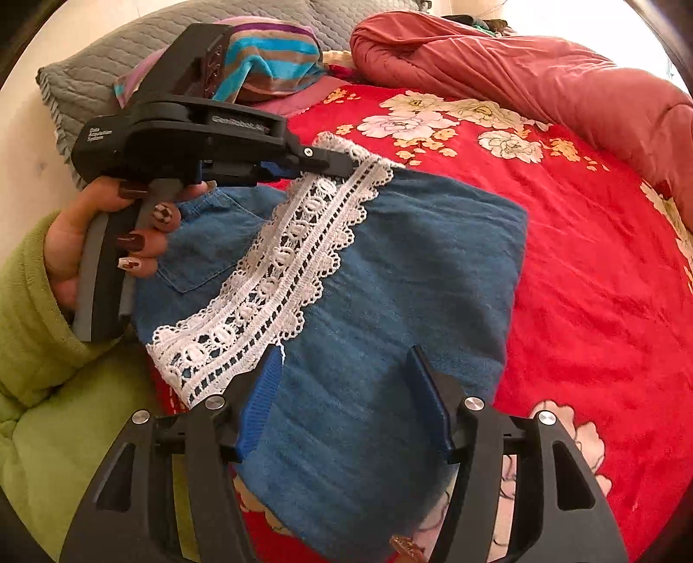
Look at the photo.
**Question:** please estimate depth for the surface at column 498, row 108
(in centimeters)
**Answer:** 39.0 centimeters

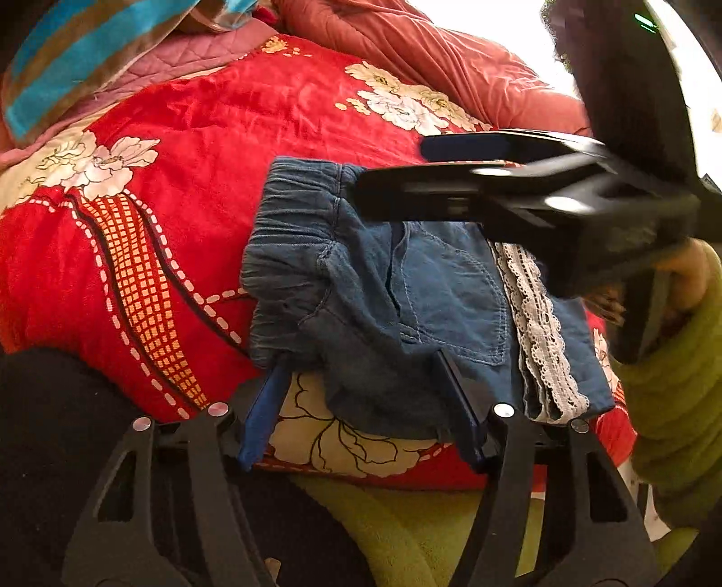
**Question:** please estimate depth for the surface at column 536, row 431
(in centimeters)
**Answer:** 6.3 centimeters

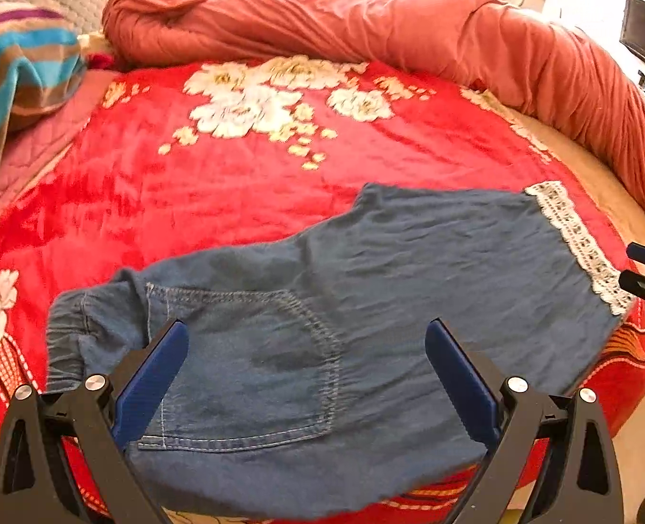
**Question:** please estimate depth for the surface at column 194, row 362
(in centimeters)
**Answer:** 14.9 centimeters

